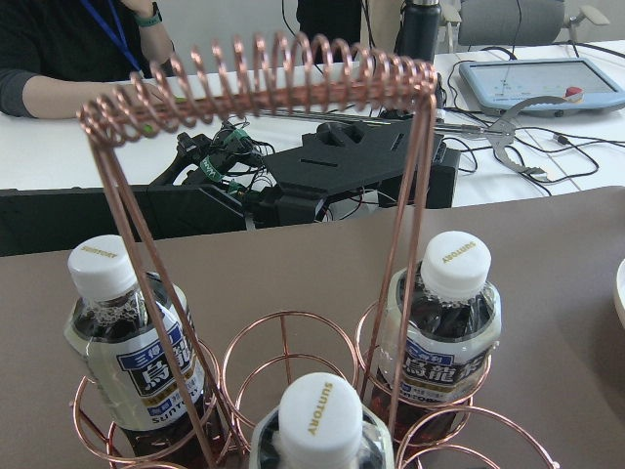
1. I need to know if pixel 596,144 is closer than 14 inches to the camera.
No
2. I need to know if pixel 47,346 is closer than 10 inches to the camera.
No
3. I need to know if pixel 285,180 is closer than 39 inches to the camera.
Yes
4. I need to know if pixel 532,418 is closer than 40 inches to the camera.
Yes
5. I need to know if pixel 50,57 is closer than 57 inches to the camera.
Yes
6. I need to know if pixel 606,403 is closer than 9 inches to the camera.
No
